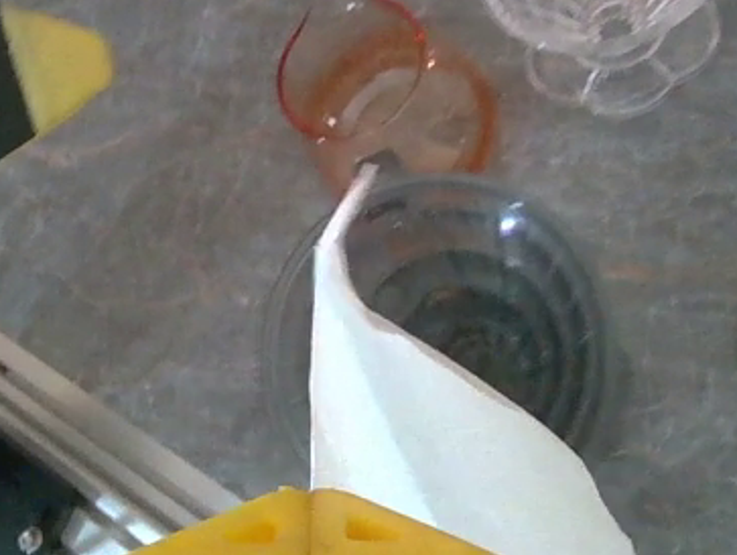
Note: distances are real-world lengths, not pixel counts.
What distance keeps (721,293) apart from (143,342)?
316 millimetres

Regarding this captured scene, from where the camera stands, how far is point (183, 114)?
1.661ft

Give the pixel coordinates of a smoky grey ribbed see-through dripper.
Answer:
(470,312)

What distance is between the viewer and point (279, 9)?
0.499 metres

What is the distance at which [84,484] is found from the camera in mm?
468

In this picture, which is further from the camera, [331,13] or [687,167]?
[331,13]

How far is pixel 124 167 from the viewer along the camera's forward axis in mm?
514

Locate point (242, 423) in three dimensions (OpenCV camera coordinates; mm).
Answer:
(-70, 80, 439)

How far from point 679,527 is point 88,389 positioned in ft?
1.094

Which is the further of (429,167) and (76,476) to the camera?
(76,476)

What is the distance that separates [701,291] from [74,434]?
0.359 metres

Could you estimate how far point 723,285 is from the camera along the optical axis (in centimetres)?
36.9

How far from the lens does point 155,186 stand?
502 mm

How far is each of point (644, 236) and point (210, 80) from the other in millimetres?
284

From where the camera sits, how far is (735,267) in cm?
36.9

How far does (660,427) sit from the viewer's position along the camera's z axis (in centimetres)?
36.5

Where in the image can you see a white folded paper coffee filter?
(439, 434)

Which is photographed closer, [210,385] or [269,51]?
[210,385]

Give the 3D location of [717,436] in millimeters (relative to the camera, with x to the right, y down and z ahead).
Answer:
(150, 68, 356)
